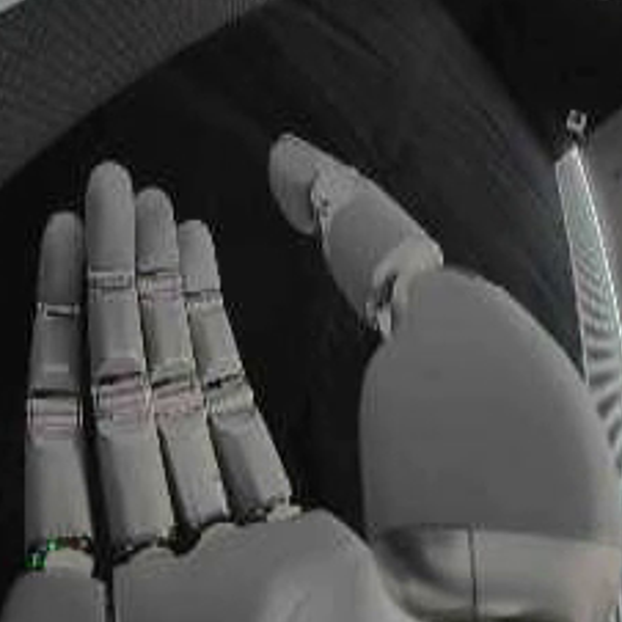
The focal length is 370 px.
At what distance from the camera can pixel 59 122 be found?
0.223 meters

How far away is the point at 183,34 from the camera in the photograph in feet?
1.009

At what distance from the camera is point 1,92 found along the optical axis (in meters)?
0.153

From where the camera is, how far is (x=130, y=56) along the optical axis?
0.837 ft

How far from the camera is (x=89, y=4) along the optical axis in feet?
0.572

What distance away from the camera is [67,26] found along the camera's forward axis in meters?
0.170

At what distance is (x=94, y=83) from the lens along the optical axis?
0.772 ft

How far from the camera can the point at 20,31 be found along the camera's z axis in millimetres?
140
